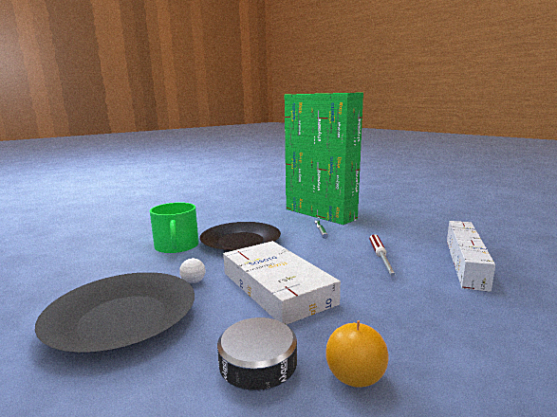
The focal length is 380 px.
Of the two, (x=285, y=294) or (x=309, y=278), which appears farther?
(x=309, y=278)

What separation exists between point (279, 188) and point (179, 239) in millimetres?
547

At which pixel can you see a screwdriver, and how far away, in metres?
(380, 252), 0.665 metres

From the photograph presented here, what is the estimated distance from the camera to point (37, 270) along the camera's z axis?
654 millimetres

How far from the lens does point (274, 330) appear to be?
0.41m

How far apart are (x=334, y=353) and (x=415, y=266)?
329 mm

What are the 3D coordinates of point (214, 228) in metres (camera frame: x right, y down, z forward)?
(-0.135, 0.044, 0.801)

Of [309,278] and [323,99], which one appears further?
[323,99]

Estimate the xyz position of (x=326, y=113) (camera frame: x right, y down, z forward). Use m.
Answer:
(0.105, -0.207, 0.817)

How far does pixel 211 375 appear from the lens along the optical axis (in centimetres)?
39.5

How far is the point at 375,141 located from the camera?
2360 mm

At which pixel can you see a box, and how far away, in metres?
(324,154), 0.847 metres

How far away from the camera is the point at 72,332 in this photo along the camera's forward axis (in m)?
0.47

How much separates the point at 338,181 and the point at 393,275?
0.30 meters

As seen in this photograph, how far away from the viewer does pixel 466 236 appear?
0.65 metres

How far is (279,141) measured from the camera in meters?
2.46

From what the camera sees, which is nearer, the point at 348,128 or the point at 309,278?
the point at 309,278

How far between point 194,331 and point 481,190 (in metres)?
1.00

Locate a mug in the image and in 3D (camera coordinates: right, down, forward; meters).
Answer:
(174, 225), at (-0.188, 0.030, 0.676)

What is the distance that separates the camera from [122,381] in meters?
0.39
